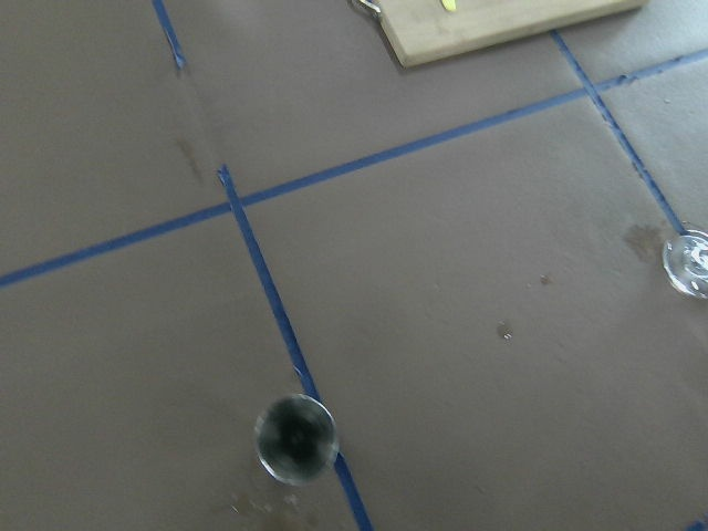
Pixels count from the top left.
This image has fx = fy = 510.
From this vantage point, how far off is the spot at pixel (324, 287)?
45.8 centimeters
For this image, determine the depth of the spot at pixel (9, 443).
39.4 centimeters
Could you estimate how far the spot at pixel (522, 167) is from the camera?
51.7 centimeters
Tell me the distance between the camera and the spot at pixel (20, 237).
44.6 centimeters
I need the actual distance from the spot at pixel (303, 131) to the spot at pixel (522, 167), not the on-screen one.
22.2 centimeters
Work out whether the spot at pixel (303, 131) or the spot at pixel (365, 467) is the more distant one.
the spot at pixel (303, 131)
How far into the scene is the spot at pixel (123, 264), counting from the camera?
44.7 centimeters
